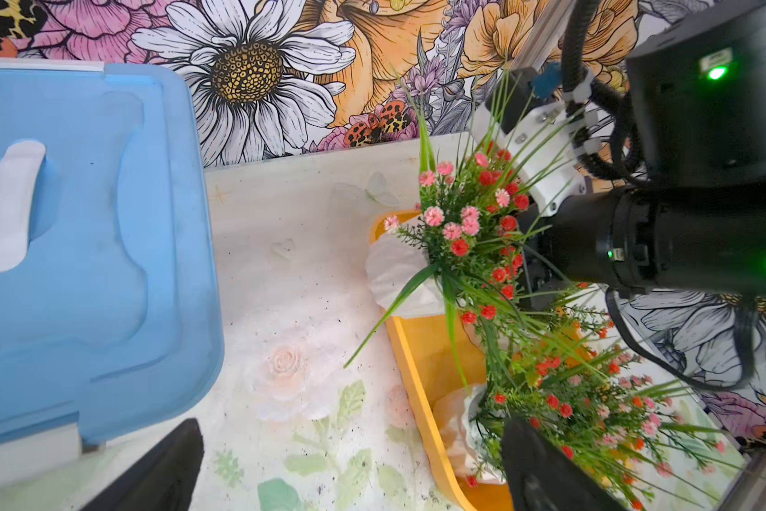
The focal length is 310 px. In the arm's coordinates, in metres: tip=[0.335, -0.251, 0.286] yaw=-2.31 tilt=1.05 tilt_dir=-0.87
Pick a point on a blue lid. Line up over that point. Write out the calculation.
Blue lid: at (82, 337)
Spot straight below the gripper: (302, 460)
Gap right in the picture ≈ -0.146 m
Gap up in the picture ≈ 0.055 m
Picture right, in the arm's axes = (cos(yaw), sin(yaw)) = (cos(-2.31), sin(-2.31)) = (-0.674, -0.739)
Picture up, in the arm's axes = (-sin(yaw), cos(yaw)) = (0.739, -0.674)
Move = gap right × picture right + gap up × picture up = -0.146 × (-0.674, -0.739) + 0.055 × (0.739, -0.674) = (0.139, 0.071) m
New position = tip + move = (0.335, -0.251) + (0.139, 0.071) = (0.474, -0.180) m
Distance to move = √(0.139² + 0.071²) = 0.156 m
Lined up before moving (within 0.02 m)? 0.156 ≥ 0.02, so no
